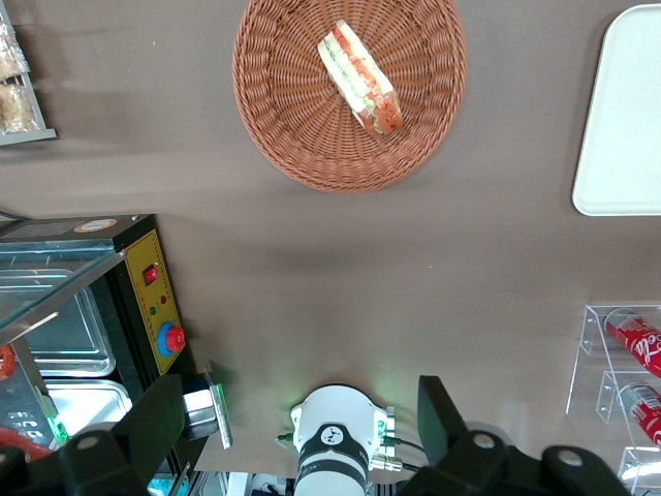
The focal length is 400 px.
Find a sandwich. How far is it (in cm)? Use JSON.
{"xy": [358, 78], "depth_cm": 46.1}
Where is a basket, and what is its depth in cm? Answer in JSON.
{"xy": [284, 118], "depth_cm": 57.7}
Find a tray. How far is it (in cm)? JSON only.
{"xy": [625, 115], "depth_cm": 54.0}
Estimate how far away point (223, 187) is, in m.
0.642
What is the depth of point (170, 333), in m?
0.708
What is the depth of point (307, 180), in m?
0.568
